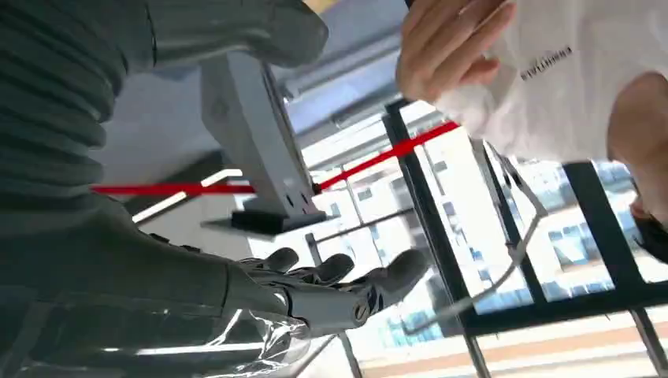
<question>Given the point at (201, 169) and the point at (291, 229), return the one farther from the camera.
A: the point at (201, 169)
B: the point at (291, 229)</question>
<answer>A: the point at (201, 169)</answer>
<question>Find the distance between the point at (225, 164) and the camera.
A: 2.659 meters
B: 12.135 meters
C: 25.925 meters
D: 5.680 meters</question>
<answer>A: 2.659 meters</answer>
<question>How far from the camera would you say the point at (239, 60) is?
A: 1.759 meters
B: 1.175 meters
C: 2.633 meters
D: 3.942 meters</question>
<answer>B: 1.175 meters</answer>
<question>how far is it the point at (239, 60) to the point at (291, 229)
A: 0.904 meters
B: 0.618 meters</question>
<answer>B: 0.618 meters</answer>
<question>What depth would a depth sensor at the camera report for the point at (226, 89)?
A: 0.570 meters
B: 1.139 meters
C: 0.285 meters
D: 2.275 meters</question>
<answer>B: 1.139 meters</answer>
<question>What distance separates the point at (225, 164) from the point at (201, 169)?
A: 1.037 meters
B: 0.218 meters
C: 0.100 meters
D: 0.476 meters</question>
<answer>B: 0.218 meters</answer>
